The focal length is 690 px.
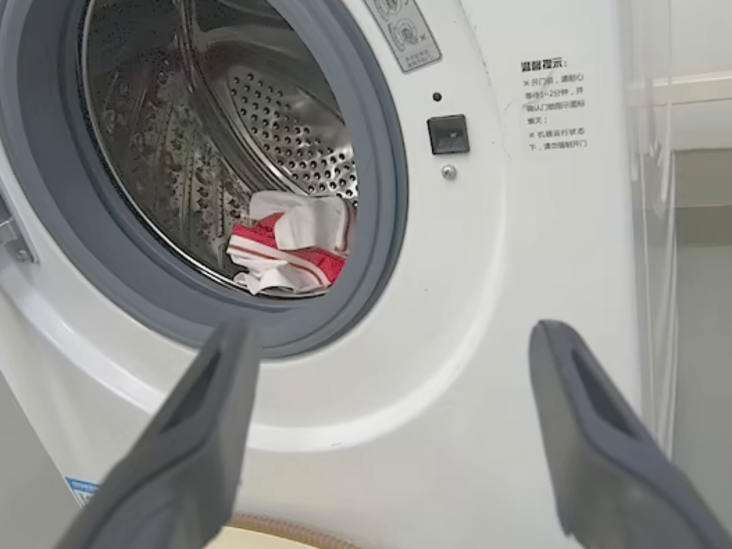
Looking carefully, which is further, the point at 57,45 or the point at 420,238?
the point at 57,45

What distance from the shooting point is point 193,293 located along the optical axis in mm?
552

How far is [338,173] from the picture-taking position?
28.26 inches

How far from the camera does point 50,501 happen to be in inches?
33.84

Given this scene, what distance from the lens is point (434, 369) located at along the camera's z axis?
43.6 centimetres

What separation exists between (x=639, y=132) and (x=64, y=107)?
40.3 cm

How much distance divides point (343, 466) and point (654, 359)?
0.748ft

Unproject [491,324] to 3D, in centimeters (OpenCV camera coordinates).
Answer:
(7.1, 2.8, 38.5)

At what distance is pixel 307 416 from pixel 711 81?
2.475 feet

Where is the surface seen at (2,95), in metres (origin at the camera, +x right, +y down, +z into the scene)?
(-0.258, -0.127, 0.471)

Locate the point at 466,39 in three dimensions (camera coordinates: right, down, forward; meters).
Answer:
(0.049, -0.114, 0.321)

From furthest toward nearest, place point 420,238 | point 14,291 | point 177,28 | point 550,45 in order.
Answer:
point 177,28, point 14,291, point 420,238, point 550,45

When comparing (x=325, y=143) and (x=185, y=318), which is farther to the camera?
(x=325, y=143)

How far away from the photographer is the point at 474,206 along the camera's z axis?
368 mm

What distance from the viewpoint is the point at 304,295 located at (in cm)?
56.3

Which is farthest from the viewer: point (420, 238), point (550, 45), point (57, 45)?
point (57, 45)

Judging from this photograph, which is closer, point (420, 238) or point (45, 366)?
point (420, 238)

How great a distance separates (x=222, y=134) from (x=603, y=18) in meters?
0.511

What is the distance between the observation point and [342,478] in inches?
20.01

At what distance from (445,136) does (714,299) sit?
2.255 ft

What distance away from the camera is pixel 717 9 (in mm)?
898

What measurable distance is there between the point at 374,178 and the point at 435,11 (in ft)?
0.326

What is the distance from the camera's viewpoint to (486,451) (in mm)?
434
